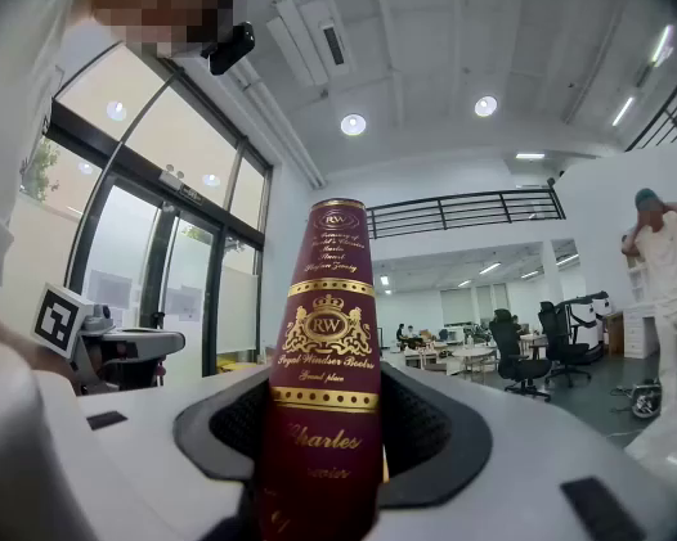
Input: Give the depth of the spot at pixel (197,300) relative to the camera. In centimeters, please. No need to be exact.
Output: roughly 216 cm
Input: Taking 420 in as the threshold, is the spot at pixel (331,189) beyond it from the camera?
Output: no
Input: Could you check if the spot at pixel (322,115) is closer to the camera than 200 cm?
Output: no
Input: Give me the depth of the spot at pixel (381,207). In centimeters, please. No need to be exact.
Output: roughly 446 cm
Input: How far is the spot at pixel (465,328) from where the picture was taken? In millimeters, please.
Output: roughly 7249 mm
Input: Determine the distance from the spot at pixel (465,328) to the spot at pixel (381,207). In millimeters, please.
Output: roughly 6483 mm
